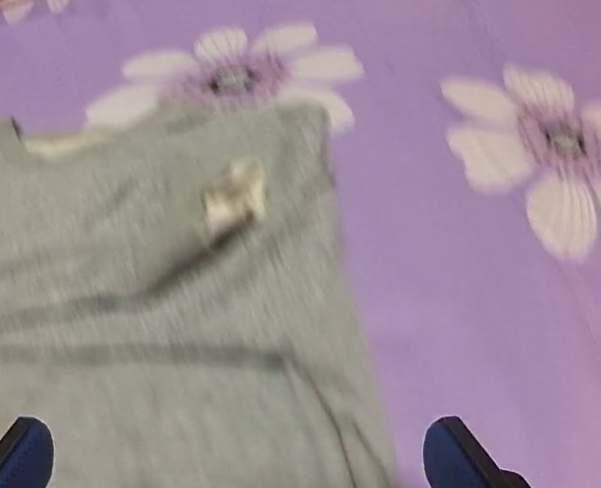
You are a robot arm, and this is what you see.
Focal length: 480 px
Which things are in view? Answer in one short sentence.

A grey garment, a purple flowered sheet and two gripper tips are in view.

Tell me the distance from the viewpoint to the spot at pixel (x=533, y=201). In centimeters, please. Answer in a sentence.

That's 30.1 cm.

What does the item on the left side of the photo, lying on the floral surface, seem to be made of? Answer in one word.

Fabric

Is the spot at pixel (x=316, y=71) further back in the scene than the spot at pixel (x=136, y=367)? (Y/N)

Y

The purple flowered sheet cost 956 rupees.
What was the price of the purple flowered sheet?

956 rupees

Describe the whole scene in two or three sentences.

A grey garment, which looks like a shirt, lies on a purple sheet printed with large pale flowers. There is a small whitish patch on the upper part of the garment. The dark blue tips of a gripper show at the bottom left and bottom right of the slightly blurry view.

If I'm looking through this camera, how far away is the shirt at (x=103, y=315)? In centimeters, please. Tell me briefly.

Roughly 22.2 cm.

